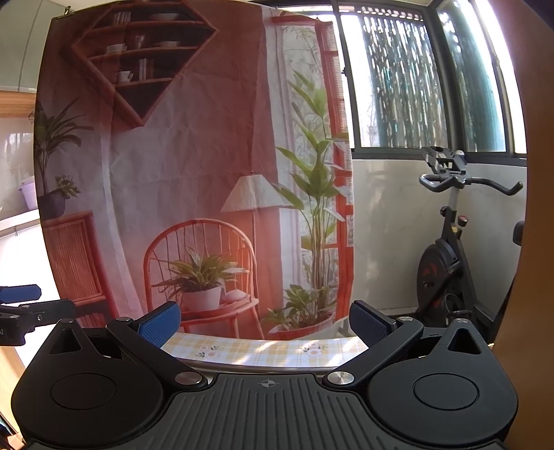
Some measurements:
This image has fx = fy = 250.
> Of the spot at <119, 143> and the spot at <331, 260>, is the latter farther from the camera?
Yes.
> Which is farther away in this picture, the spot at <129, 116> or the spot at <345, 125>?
The spot at <345, 125>.
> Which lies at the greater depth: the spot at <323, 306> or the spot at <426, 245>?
The spot at <426, 245>.
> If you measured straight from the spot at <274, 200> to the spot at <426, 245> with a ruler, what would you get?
110 cm.
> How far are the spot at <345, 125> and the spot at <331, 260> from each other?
60 cm.
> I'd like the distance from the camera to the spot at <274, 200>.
93 cm.
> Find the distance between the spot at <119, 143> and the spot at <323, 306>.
104 cm.
